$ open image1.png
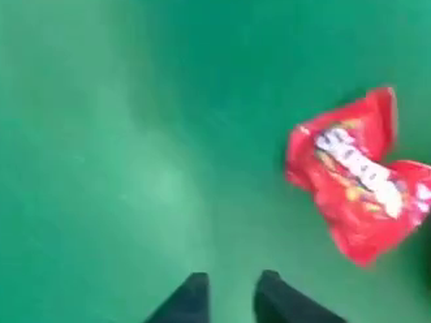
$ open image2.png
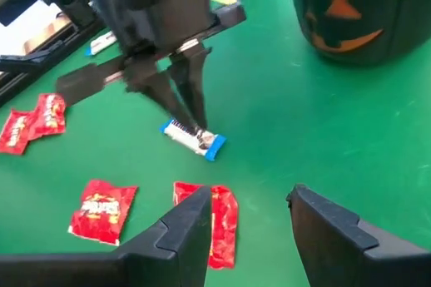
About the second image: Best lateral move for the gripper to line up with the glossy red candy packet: left.
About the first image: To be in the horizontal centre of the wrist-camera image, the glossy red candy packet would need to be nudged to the left.
